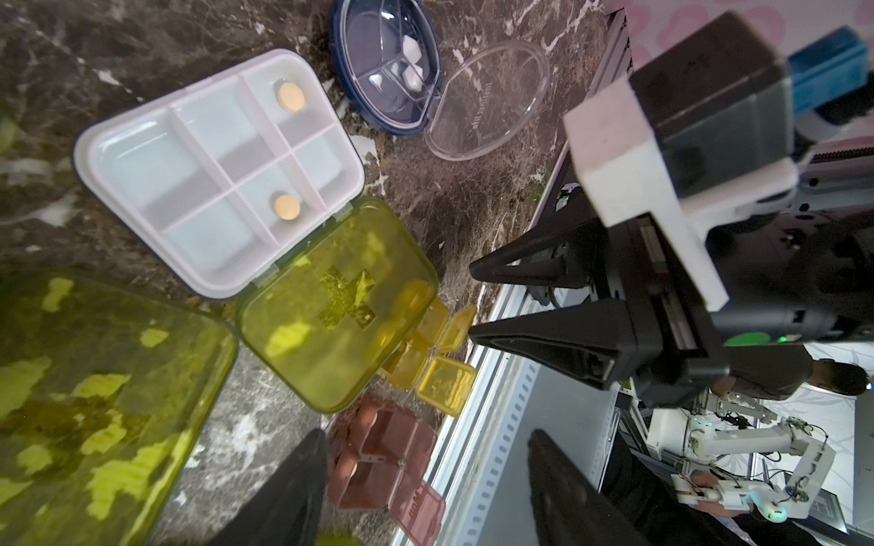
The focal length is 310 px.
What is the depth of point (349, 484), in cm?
17.3
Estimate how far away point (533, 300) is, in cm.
34.4
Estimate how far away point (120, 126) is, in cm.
9.9
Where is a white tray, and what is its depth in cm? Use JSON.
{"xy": [189, 164], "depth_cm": 11.2}
